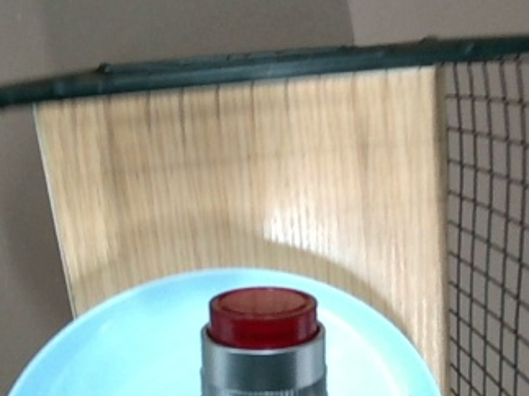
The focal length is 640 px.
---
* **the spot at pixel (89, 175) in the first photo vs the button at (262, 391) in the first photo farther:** the spot at pixel (89, 175) in the first photo
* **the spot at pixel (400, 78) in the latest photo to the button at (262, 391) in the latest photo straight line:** 0.151 m
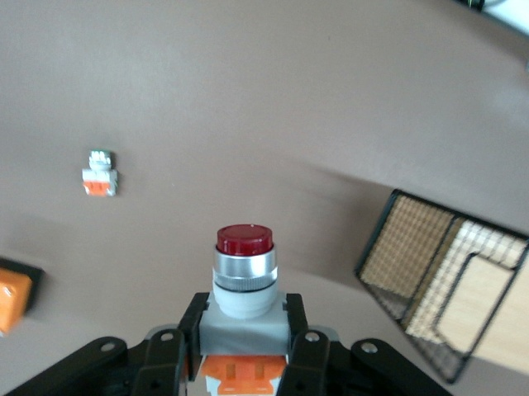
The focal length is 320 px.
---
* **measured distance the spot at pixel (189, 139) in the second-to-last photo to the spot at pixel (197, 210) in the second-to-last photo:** 0.027 m
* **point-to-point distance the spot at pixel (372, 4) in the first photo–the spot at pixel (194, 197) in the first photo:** 0.213 m
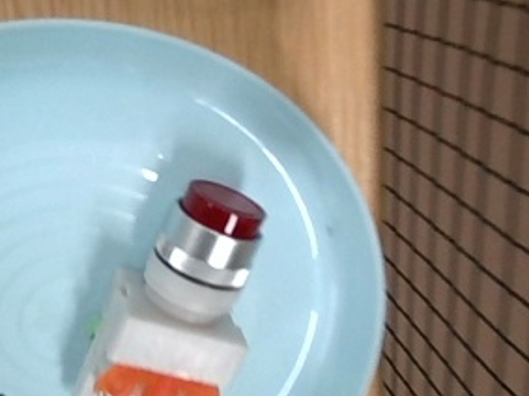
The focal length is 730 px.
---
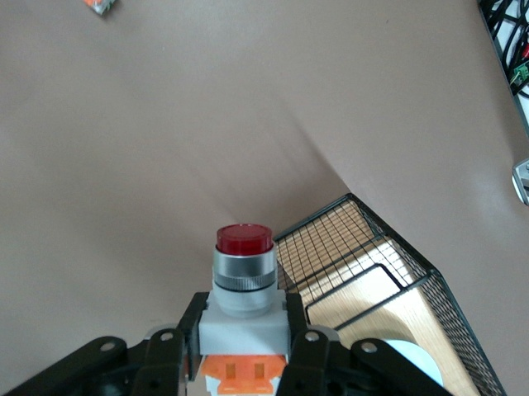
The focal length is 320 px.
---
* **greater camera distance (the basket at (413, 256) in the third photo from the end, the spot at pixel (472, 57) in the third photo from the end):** the spot at pixel (472, 57) in the third photo from the end
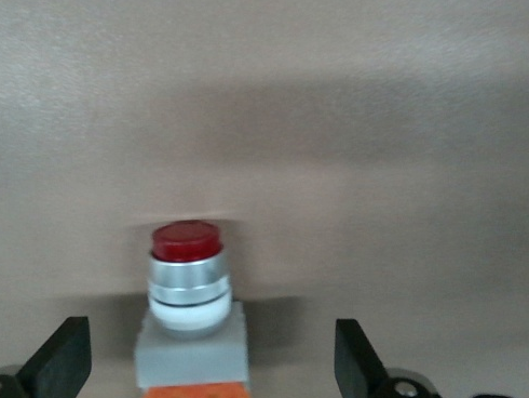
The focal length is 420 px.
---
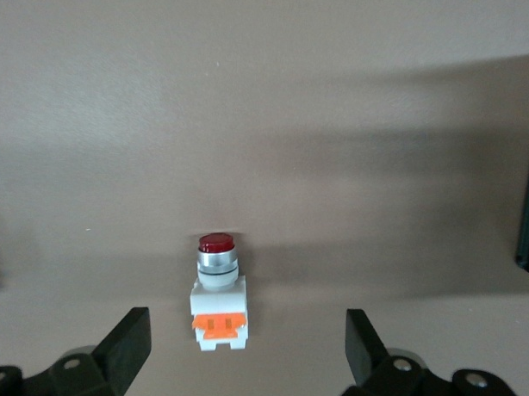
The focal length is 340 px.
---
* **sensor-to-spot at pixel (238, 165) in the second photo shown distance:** 0.487 m
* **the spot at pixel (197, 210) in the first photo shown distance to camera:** 0.243 m
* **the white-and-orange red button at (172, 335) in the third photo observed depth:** 0.202 m
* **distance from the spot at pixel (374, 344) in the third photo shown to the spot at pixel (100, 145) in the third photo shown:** 0.104 m
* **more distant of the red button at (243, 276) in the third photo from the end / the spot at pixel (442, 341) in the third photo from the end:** the spot at pixel (442, 341) in the third photo from the end
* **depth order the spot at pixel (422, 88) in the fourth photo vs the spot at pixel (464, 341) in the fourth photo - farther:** the spot at pixel (422, 88) in the fourth photo
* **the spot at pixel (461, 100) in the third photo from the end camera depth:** 0.481 m
